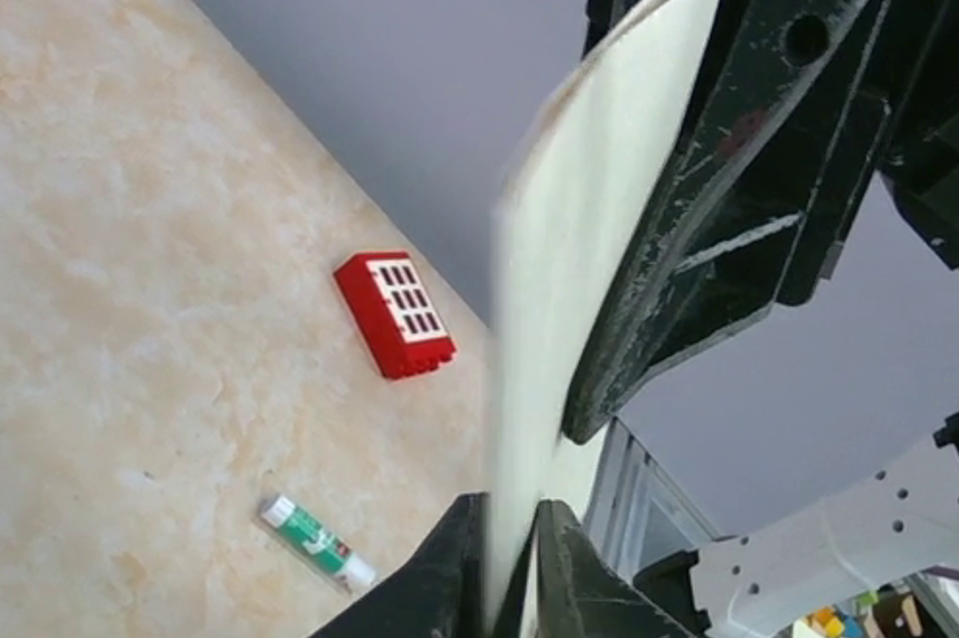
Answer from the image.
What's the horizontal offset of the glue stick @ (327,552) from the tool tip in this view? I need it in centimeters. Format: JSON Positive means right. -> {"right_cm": -11.4}
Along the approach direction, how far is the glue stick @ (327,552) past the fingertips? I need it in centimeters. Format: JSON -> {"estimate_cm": 19.0}
